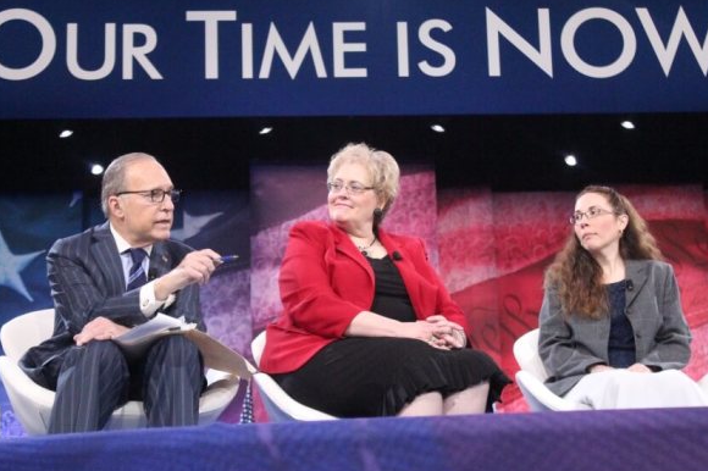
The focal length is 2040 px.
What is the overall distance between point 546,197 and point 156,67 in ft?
7.78

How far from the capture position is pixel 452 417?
1537 millimetres

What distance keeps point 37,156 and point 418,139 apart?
74.5 inches

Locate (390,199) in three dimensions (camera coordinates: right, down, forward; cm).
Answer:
(12, -12, 687)

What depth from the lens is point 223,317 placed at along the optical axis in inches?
411

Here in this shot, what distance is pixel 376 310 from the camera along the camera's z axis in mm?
6324

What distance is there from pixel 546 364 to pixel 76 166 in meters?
4.28

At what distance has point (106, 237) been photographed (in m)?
6.19

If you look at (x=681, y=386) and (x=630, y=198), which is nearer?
(x=681, y=386)

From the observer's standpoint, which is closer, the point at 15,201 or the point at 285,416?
the point at 285,416

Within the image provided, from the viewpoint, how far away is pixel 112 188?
20.7 feet

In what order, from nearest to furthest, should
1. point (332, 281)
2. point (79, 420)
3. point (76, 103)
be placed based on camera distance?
point (79, 420) < point (332, 281) < point (76, 103)

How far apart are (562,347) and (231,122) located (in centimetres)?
356

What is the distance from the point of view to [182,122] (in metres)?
9.63

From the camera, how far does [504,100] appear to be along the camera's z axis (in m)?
9.65

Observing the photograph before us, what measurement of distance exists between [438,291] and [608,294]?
59cm

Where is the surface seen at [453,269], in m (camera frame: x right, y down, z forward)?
(0.52, 0.17, 10.57)

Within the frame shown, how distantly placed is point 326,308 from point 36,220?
4.84 m

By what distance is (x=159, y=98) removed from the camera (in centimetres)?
956

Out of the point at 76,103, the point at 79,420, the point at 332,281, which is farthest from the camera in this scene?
the point at 76,103

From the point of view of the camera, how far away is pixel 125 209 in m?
6.24

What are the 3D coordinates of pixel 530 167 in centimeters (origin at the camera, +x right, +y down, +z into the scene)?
(91, -35, 1054)

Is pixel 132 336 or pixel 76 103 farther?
pixel 76 103
